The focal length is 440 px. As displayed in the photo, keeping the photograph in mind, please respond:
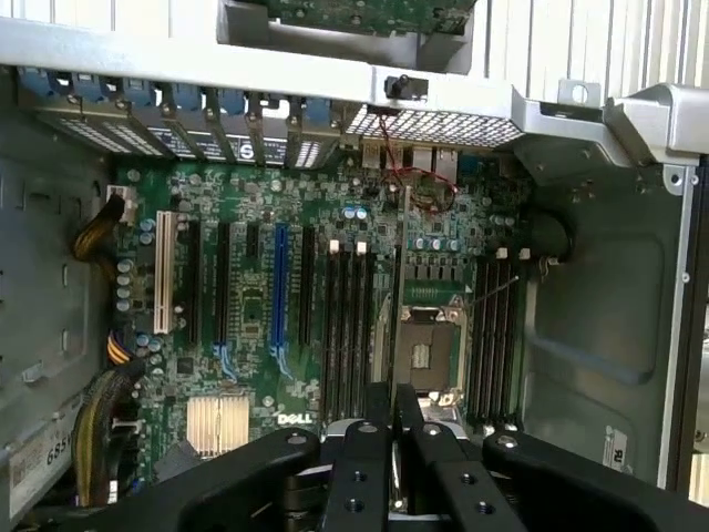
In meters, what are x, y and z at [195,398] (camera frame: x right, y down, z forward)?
(-0.119, 0.096, 0.326)

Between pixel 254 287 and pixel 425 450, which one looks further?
pixel 254 287

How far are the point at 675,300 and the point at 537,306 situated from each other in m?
0.138

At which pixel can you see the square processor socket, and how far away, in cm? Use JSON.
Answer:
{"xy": [428, 355], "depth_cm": 36.2}

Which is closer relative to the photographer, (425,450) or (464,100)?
(425,450)

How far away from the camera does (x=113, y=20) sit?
1.036 feet

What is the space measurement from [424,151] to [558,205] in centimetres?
11.3

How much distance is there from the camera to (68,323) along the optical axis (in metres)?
0.265

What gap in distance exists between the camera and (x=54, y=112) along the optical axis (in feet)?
0.673

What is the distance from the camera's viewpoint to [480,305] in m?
0.367

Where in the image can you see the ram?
(394,317)

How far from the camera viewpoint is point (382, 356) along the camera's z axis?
355 mm

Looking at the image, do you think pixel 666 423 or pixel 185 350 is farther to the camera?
pixel 185 350

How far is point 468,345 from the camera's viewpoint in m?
0.370

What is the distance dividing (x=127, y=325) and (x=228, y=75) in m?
0.210

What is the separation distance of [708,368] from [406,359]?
0.702 feet

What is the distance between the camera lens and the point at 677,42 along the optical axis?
1.341 ft

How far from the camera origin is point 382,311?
0.352 m

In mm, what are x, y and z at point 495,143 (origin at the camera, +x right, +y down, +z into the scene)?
(95, -85, 290)
